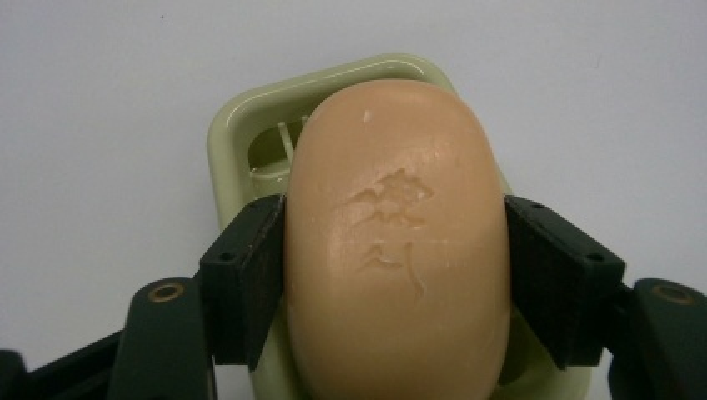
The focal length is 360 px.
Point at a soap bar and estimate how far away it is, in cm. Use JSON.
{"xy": [399, 270], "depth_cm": 7.5}
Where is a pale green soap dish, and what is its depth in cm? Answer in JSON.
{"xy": [259, 120], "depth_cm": 12.7}
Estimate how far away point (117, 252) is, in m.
0.136
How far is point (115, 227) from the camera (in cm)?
14.0
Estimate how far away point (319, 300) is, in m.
0.076
